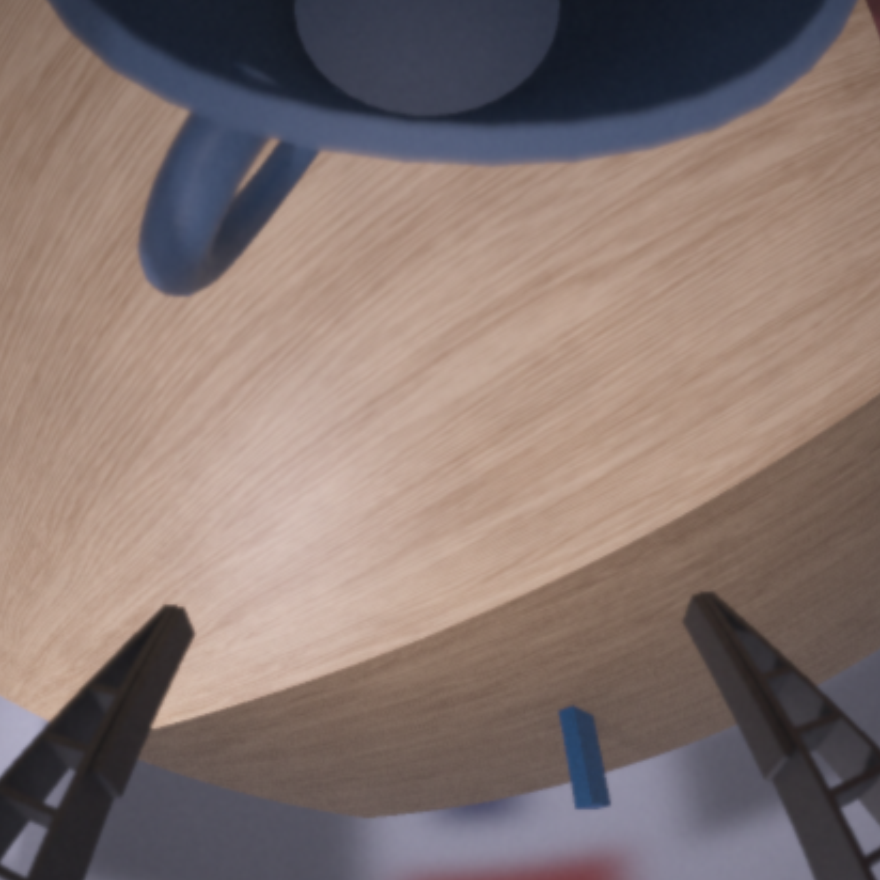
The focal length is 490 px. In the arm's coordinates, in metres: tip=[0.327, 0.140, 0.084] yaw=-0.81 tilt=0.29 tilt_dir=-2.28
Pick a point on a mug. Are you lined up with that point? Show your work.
Mug: pixel (428, 67)
Where the gripper would land: (423, 354)
Gap right in the image: about 0.003 m
Gap up in the image: about 0.091 m
Image right, in the arm's axes = (cos(yaw), sin(yaw)) = (cos(-0.81), sin(-0.81)) = (0.689, -0.724)
Image up, in the arm's axes = (-sin(yaw), cos(yaw)) = (0.724, 0.689)
Move = gap right * image right + gap up * image up = 0.003 * (0.689, -0.724) + 0.091 * (0.724, 0.689) = (0.068, 0.061) m
New position = tip + move = (0.327, 0.140) + (0.068, 0.061) = (0.395, 0.201) m
Length of the move = sqrt(0.068^2 + 0.061^2) = 0.091 m
Lined up (within 0.02 m)? 0.091 >= 0.02, so no
